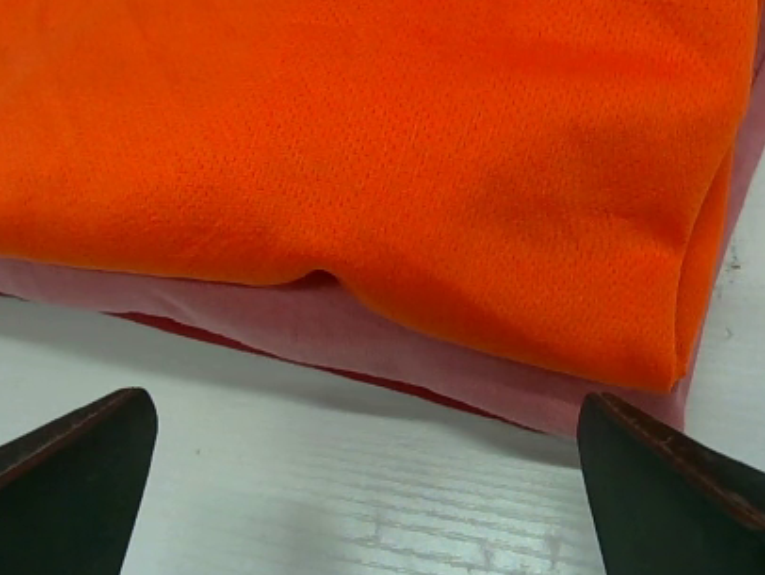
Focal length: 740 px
<question>How far apart are the fingertips and the orange t-shirt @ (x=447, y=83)?</question>
<answer>6.7 cm</answer>
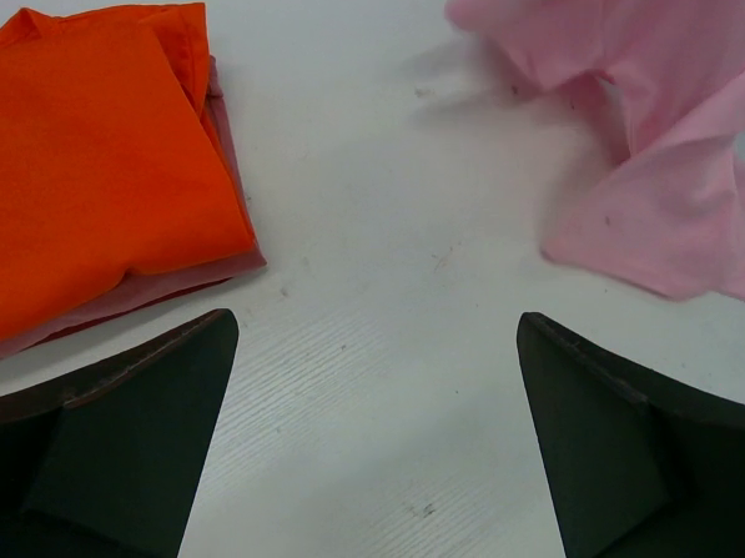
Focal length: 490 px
<question>How far apart are the fingertips and the dull pinkish-red cloth @ (x=140, y=290)?</question>
<answer>23.3 cm</answer>
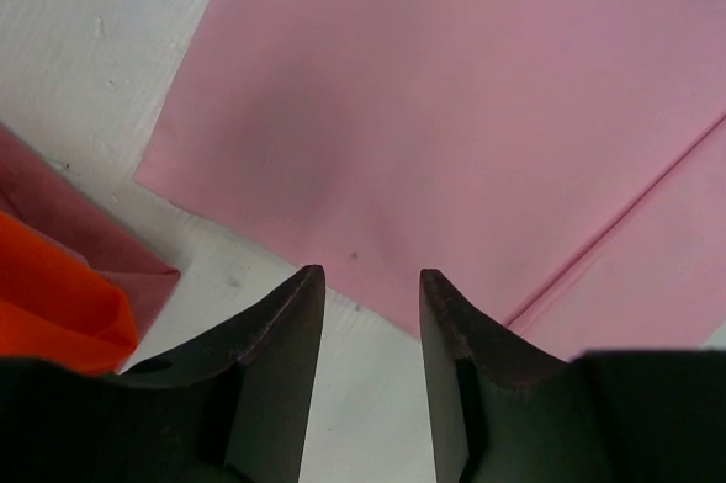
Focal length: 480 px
<question>How far apart are the fingertips and the cloth @ (x=488, y=104)?</question>
<answer>11.8 cm</answer>
